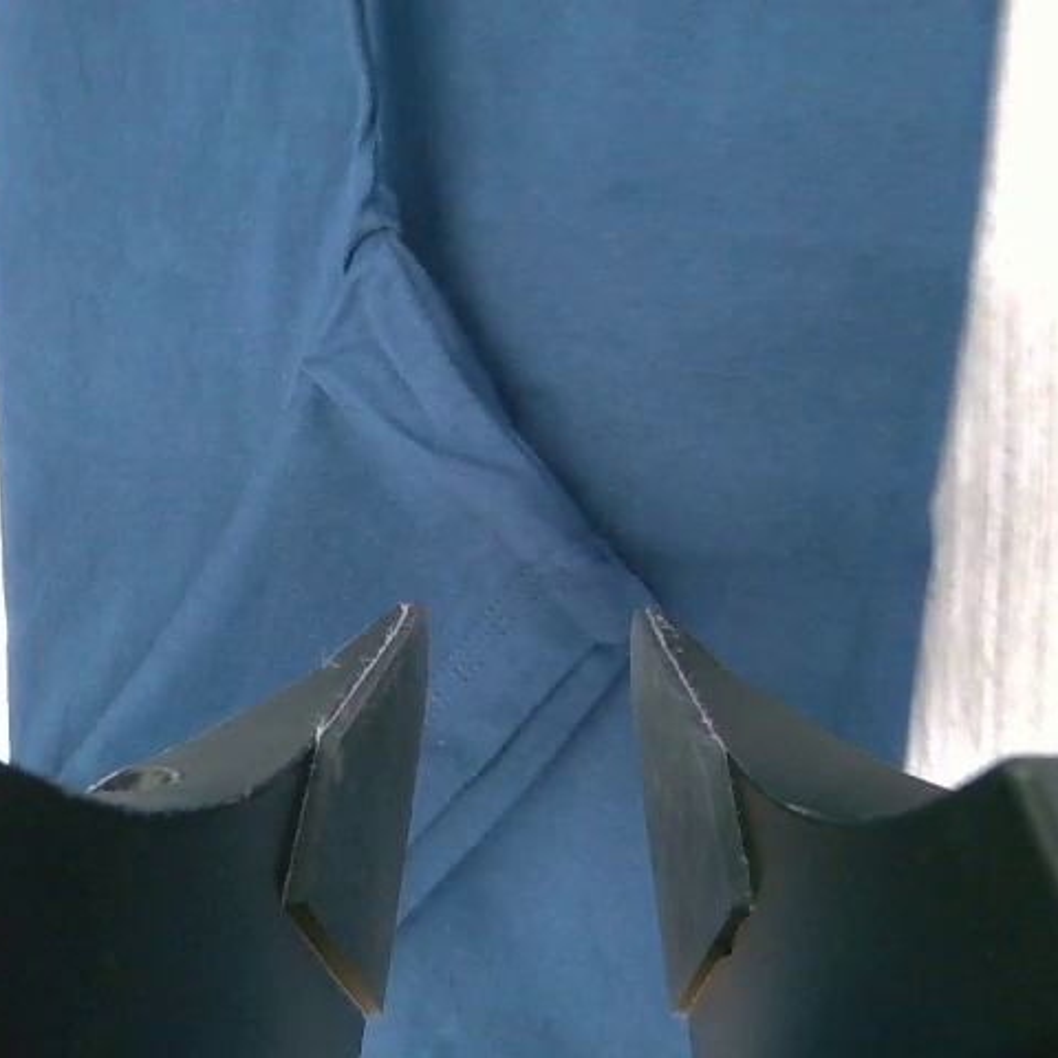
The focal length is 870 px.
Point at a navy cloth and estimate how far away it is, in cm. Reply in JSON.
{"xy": [534, 320], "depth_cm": 20.0}
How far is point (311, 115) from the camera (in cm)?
20.2
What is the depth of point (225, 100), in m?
0.206
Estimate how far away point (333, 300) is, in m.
0.197
